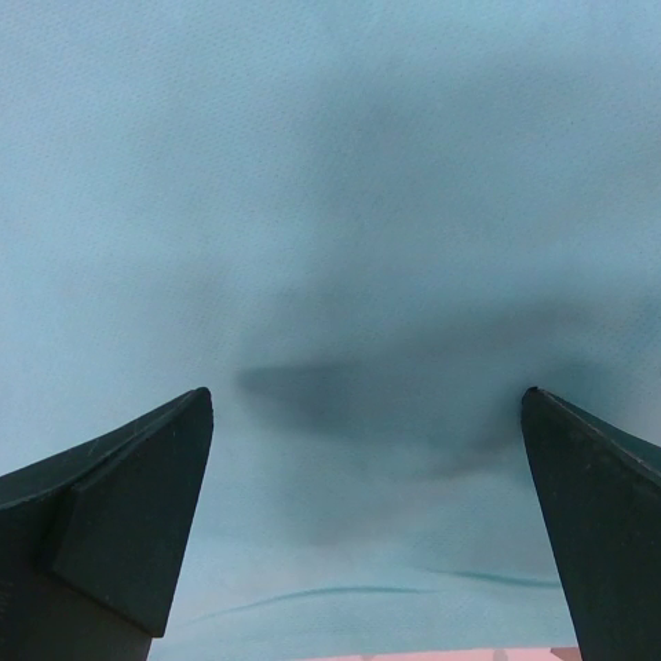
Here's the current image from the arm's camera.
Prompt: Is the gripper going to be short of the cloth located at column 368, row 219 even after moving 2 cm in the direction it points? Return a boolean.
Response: True

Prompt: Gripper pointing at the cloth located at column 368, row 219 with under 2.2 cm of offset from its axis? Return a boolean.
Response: False

